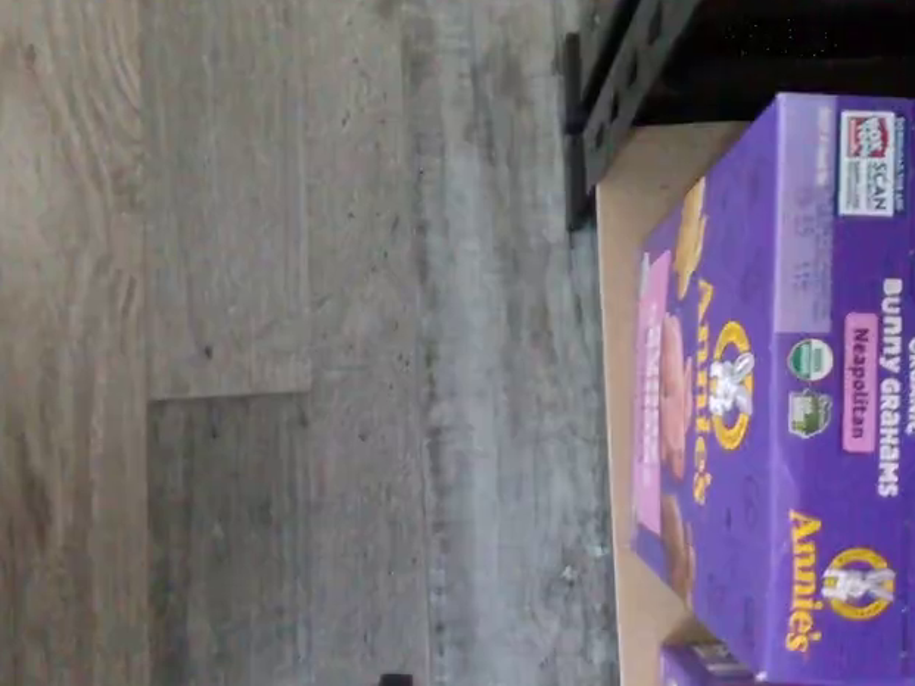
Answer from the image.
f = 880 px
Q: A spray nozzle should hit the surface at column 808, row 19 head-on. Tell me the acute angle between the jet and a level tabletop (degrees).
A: Roughly 51°
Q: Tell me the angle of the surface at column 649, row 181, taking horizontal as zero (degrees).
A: Roughly 3°
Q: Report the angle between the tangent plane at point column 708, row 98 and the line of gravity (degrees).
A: Roughly 4°
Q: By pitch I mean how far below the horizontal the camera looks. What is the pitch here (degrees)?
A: Roughly 84°
